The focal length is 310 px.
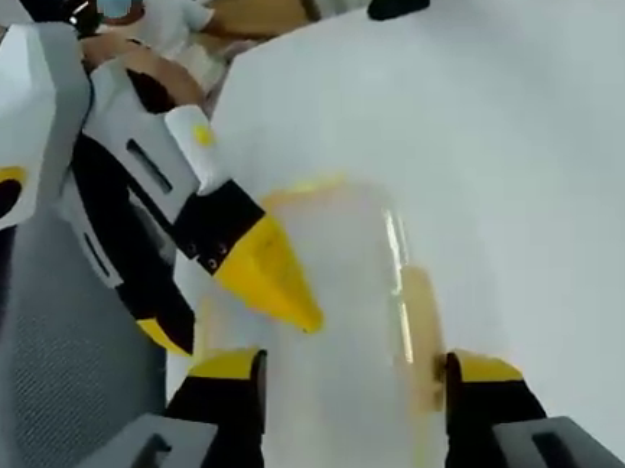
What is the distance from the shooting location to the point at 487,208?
19.0 cm

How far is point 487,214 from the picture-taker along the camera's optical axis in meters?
0.188

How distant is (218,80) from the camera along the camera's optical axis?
0.838m

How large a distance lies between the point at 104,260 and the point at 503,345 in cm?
22.7

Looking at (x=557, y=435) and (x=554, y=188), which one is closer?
(x=557, y=435)

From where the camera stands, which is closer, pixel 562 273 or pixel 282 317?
pixel 282 317

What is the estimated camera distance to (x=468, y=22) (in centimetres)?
29.8

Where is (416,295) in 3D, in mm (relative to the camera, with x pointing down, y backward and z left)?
(40, -187, -66)

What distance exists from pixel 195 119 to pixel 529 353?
0.678 ft

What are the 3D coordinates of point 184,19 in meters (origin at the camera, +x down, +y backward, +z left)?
(-0.697, -0.771, 0.456)

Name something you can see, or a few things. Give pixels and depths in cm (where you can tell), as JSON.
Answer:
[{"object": "white table", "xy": [569, 143], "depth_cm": 17.8}, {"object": "clear container", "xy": [324, 360]}]

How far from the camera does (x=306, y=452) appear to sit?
0.547 feet

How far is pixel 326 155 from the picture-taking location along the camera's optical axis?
0.273m

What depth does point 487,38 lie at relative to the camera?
0.270 meters

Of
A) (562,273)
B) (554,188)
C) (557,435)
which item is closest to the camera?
(557,435)

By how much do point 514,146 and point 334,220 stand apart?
16.0 cm

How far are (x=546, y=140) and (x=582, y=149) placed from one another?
35mm

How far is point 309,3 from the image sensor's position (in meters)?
1.543
